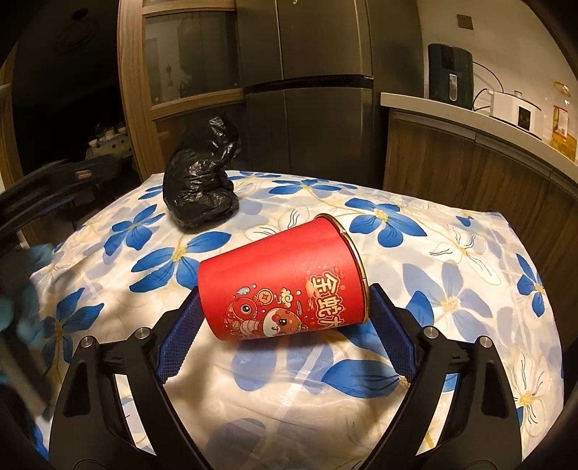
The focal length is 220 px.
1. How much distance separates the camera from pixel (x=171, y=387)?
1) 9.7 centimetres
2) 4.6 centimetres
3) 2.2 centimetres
1)
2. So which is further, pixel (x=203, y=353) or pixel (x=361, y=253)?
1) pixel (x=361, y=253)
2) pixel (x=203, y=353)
1)
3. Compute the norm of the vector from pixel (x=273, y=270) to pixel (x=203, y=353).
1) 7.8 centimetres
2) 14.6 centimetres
1)
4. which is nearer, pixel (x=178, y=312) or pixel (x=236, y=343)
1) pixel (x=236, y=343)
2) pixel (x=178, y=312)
2)
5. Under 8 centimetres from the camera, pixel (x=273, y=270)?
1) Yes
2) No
2)
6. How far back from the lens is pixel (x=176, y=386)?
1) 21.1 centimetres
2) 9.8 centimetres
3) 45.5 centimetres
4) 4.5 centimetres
2)
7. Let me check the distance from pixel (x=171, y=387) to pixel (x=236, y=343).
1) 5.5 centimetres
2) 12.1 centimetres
1)
